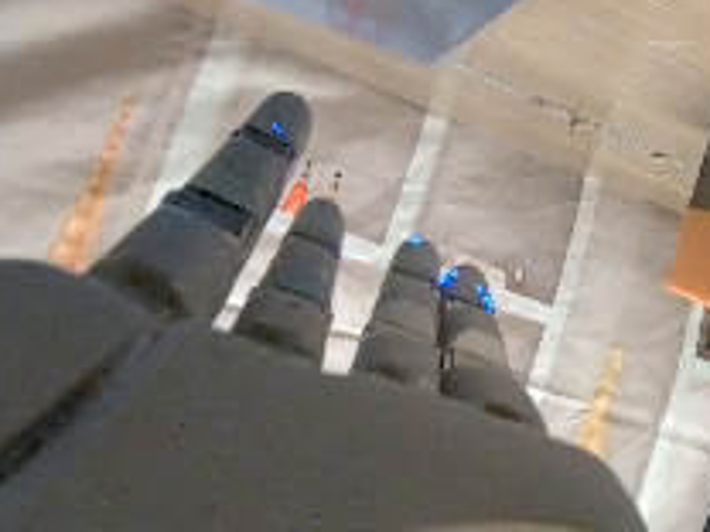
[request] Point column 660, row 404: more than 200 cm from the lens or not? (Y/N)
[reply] N
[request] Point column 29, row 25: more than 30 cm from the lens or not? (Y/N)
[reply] Y
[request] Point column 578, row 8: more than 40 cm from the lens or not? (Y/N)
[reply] N
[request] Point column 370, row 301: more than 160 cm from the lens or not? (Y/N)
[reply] N
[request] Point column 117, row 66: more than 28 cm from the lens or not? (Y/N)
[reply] Y
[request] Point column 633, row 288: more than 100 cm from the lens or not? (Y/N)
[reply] N
